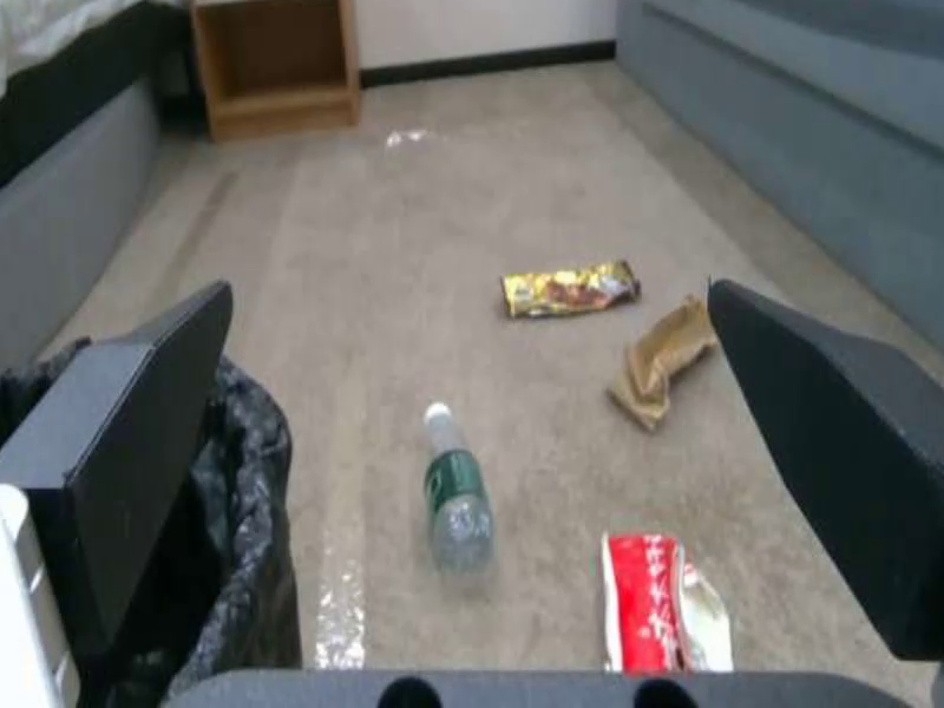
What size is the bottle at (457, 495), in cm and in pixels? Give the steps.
True span ≈ 16.4 cm
Opposite edges: (446, 406), (467, 571)
Span in pixels = √((467 - 446)² + (571 - 406)²) = 166 px
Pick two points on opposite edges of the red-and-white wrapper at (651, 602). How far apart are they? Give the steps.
True span ≈ 9.6 cm
Opposite edges: (605, 604), (721, 601)
Span in pixels = √((721 - 605)² + (604 - 601)²) = 116 px
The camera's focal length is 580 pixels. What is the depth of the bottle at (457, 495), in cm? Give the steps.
Distance from the camera = focal length × true span / span in pixels = 580 × 16.4 / 166 = 57.3 cm
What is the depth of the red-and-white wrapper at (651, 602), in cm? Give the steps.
Distance from the camera = focal length × true span / span in pixels = 580 × 9.6 / 116 = 48.0 cm
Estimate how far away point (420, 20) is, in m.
1.826
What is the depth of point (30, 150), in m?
0.915
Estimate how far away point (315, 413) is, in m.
0.734
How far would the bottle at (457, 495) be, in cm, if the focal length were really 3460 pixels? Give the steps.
Distance from the camera = focal length × true span / span in pixels = 3460 × 16.4 / 166 = 341.8 cm
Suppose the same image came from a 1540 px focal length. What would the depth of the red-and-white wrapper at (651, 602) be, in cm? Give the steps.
Distance from the camera = focal length × true span / span in pixels = 1540 × 9.6 / 116 = 127.4 cm
